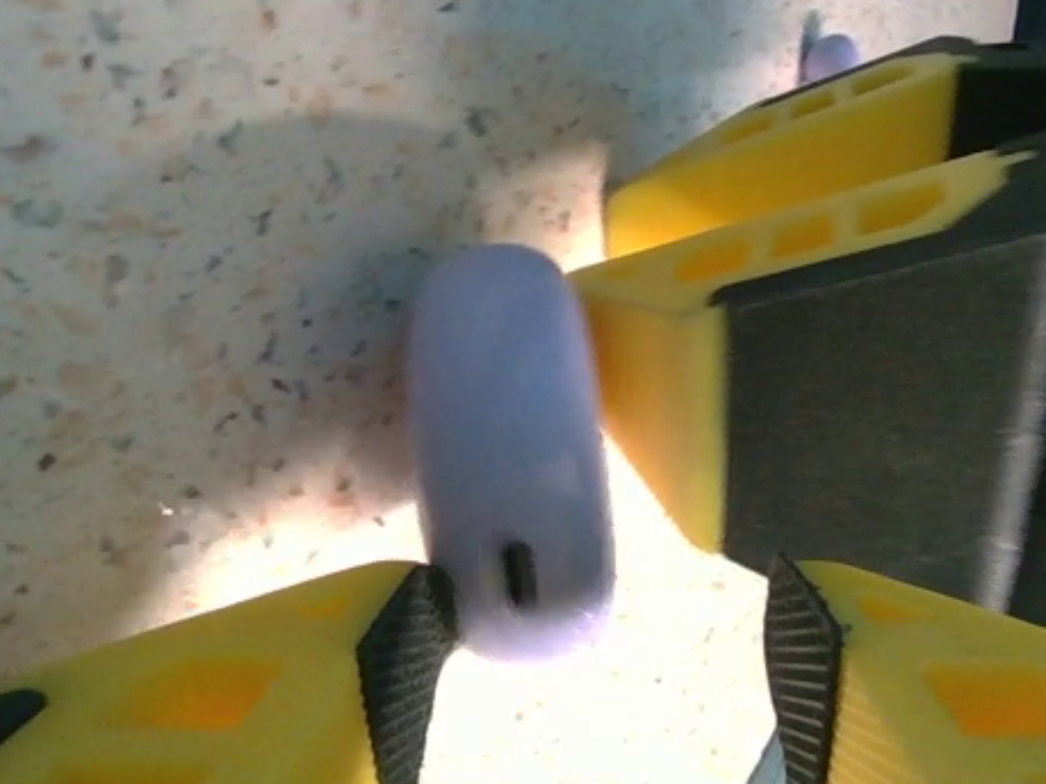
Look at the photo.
- What is the maximum extent of the lavender charging case seen at (x=511, y=452)? No need to be exact. Tell me briefly.
- Best guess, 5cm.
- Hey, how wide's the lavender charging case seen at (x=511, y=452)? No need to be exact. Answer in a sentence.
- My estimate is 2cm.
